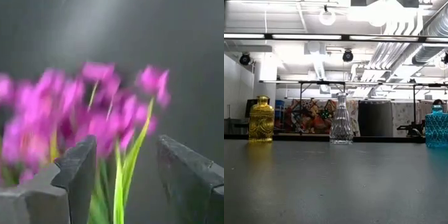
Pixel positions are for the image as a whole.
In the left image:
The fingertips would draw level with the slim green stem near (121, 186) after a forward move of 3.5 inches.
